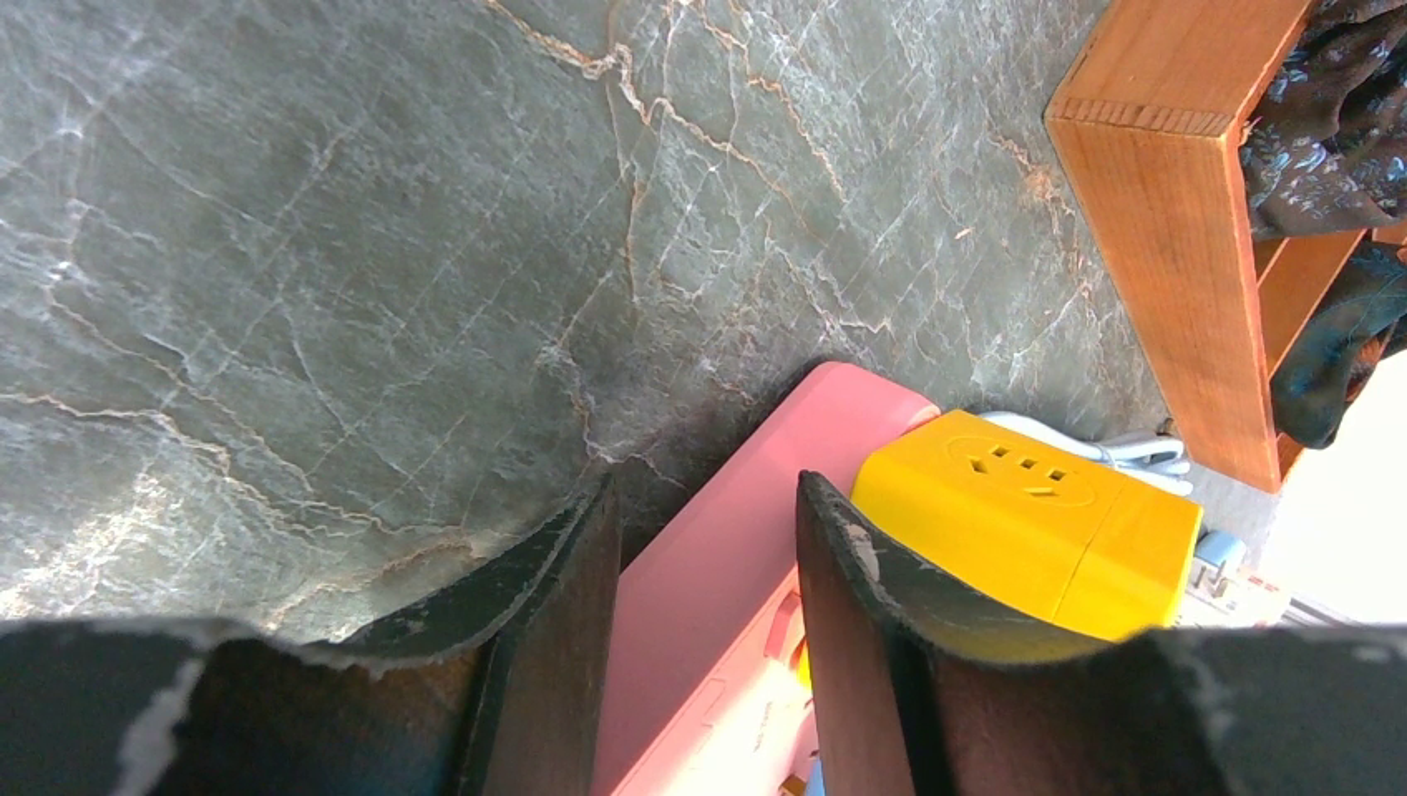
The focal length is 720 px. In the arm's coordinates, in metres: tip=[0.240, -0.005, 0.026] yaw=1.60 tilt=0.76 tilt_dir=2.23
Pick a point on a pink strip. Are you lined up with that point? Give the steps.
Pink strip: at (730, 564)
Going straight down, the gripper lands at: (651, 450)
Error right in the image ≈ -0.001 m
Error up in the image ≈ -0.012 m
Image right, in the arm's axes = (cos(yaw), sin(yaw)) = (cos(1.60), sin(1.60)) = (-0.029, 1.000)
Image up, in the arm's axes = (-sin(yaw), cos(yaw)) = (-1.000, -0.029)
Move = error right · image right + error up · image up = -0.001 · (-0.029, 1.000) + (-0.012) · (-1.000, -0.029) = (0.012, -0.001) m
Goal = tip + move = (0.240, -0.005) + (0.012, -0.001) = (0.252, -0.006) m
Distance to move = √(0.012² + (-0.001)²) = 0.012 m
Lined up (within 0.02 m)? 0.012 < 0.02, so yes
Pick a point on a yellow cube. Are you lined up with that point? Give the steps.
Yellow cube: at (1029, 523)
Going straight down, the gripper lands at: (651, 450)
Error right in the image ≈ 0.041 m
Error up in the image ≈ 0.001 m
Image right, in the arm's axes = (cos(yaw), sin(yaw)) = (cos(1.60), sin(1.60)) = (-0.029, 1.000)
Image up, in the arm's axes = (-sin(yaw), cos(yaw)) = (-1.000, -0.029)
Move = error right · image right + error up · image up = 0.041 · (-0.029, 1.000) + 0.001 · (-1.000, -0.029) = (-0.002, 0.041) m
Goal = tip + move = (0.240, -0.005) + (-0.002, 0.041) = (0.238, 0.036) m
Distance to move = √((-0.002)² + 0.041²) = 0.041 m
Lined up (within 0.02 m)? 0.041 ≥ 0.02, so no
